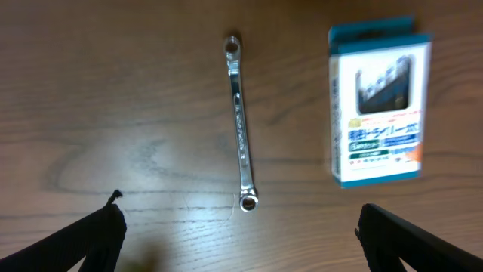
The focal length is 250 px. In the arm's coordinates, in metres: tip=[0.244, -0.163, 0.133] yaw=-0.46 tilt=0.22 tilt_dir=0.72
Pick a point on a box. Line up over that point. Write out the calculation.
Box: at (379, 54)
Where the gripper would land: (227, 137)
Offset right in the image ≈ 0.127 m
Offset up in the image ≈ 0.076 m
Image right, in the arm's axes = (cos(yaw), sin(yaw)) = (cos(-0.46), sin(-0.46)) = (0.896, -0.444)
Image up, in the arm's axes = (-sin(yaw), cos(yaw)) = (0.444, 0.896)
Move = offset right × image right + offset up × image up = 0.127 × (0.896, -0.444) + 0.076 × (0.444, 0.896) = (0.148, 0.012) m
New position = tip + move = (0.244, -0.163) + (0.148, 0.012) = (0.392, -0.151) m
Distance to move = √(0.148² + 0.012²) = 0.148 m
Lined up before moving (within 0.02 m)? 0.148 ≥ 0.02, so no
